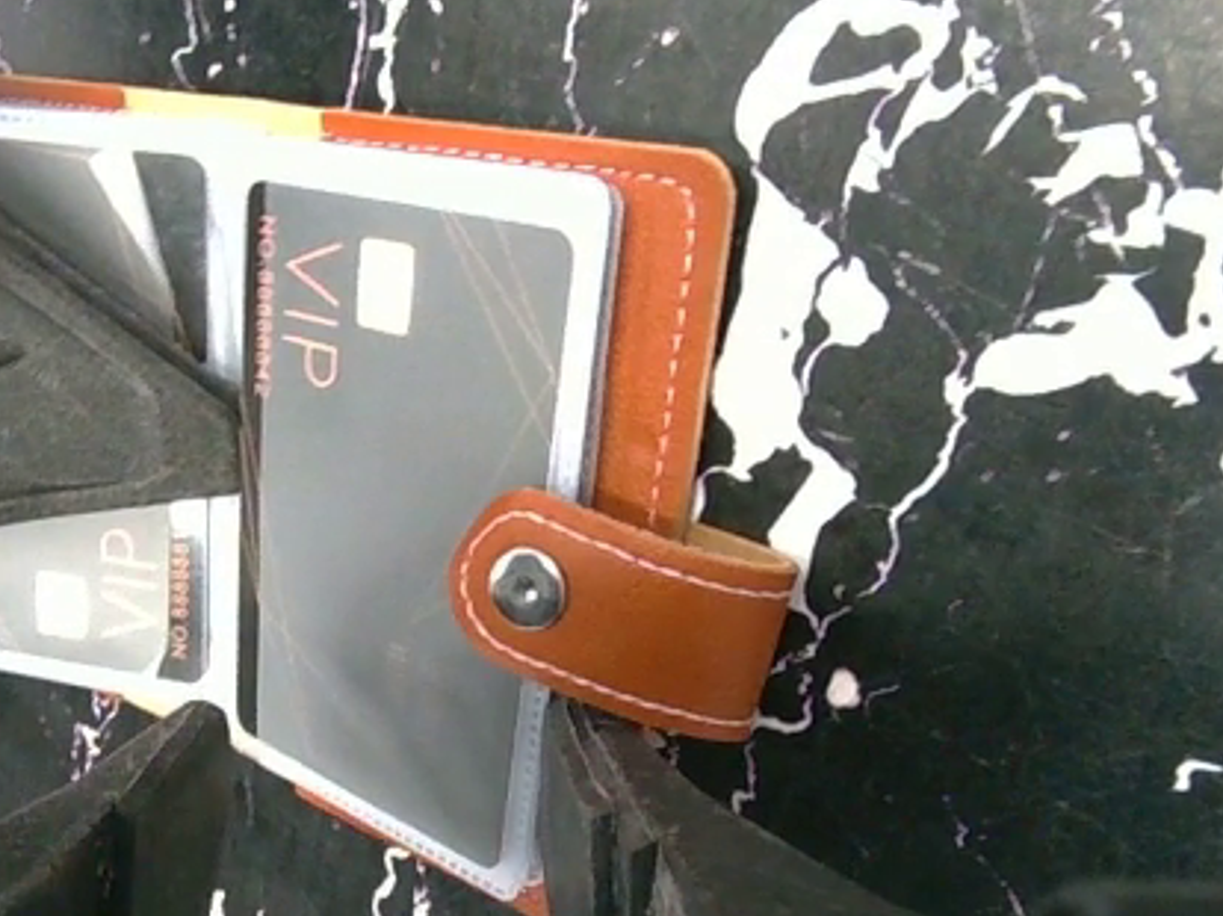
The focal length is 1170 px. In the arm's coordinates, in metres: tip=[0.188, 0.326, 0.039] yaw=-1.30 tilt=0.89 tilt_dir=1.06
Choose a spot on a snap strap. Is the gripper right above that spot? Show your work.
Snap strap: pixel (636, 610)
Where the gripper would land: (439, 695)
Offset right in the picture ≈ 0.032 m
Offset up in the picture ≈ 0.020 m
Picture right, in the arm's axes = (cos(yaw), sin(yaw)) = (cos(-1.30), sin(-1.30)) = (0.267, -0.964)
Picture up, in the arm's axes = (-sin(yaw), cos(yaw)) = (0.964, 0.267)
Move = offset right · picture right + offset up · picture up = 0.032 · (0.267, -0.964) + 0.020 · (0.964, 0.267) = (0.028, -0.026) m
New position = tip + move = (0.188, 0.326) + (0.028, -0.026) = (0.216, 0.300) m
Distance to move = √(0.028² + (-0.026)²) = 0.038 m
Lined up (within 0.02 m)? 0.038 ≥ 0.02, so no
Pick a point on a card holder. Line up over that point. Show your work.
Card holder: pixel (675, 285)
Where the gripper would land: (439, 695)
Offset right in the picture ≈ 0.029 m
Offset up in the picture ≈ 0.054 m
Picture right, in the arm's axes = (cos(yaw), sin(yaw)) = (cos(-1.30), sin(-1.30)) = (0.267, -0.964)
Picture up, in the arm's axes = (-sin(yaw), cos(yaw)) = (0.964, 0.267)
Move = offset right · picture right + offset up · picture up = 0.029 · (0.267, -0.964) + 0.054 · (0.964, 0.267) = (0.060, -0.014) m
New position = tip + move = (0.188, 0.326) + (0.060, -0.014) = (0.248, 0.312) m
Distance to move = √(0.060² + (-0.014)²) = 0.062 m
Already lined up (within 0.02 m)? 0.062 ≥ 0.02, so no
